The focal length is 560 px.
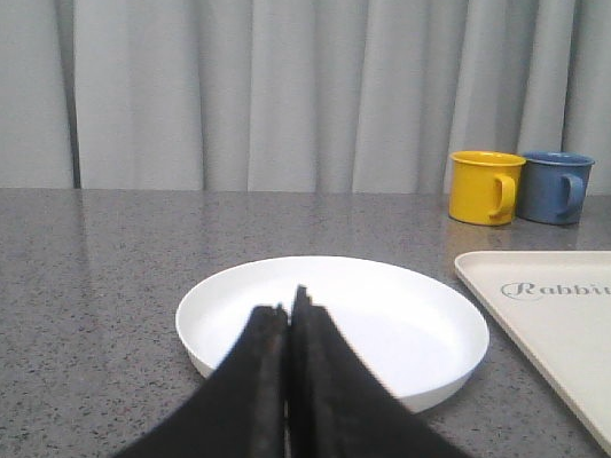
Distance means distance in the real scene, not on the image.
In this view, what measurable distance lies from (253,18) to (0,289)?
1.351 feet

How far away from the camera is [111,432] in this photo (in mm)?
263

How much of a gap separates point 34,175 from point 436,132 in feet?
1.662

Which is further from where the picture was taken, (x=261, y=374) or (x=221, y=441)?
(x=261, y=374)

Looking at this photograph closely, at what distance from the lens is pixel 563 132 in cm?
74.3

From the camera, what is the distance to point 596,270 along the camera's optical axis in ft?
1.552

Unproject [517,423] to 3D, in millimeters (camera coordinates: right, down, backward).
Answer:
(103, 95, -281)

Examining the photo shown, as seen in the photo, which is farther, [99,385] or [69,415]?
[99,385]

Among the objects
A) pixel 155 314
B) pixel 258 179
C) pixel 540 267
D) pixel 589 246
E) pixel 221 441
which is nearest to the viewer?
pixel 221 441

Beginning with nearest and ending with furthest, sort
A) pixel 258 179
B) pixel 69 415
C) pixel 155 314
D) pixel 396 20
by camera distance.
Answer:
pixel 69 415 < pixel 155 314 < pixel 396 20 < pixel 258 179

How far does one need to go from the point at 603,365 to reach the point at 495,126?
444mm

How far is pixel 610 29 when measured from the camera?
686mm

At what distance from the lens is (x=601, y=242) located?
1.833 feet

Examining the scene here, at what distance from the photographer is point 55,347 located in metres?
0.334

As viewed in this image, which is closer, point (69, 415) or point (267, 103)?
point (69, 415)

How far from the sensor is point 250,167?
0.705 meters

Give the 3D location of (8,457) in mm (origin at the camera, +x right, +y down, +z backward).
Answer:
(-129, 99, -245)

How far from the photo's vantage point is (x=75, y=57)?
2.149ft

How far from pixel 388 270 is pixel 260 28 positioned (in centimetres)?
37.2

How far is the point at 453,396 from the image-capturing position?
30.2 centimetres

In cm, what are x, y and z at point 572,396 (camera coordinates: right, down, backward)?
(13.1, 8.3, -28.4)

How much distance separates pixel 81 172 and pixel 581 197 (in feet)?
1.878

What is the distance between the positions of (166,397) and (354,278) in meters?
0.180
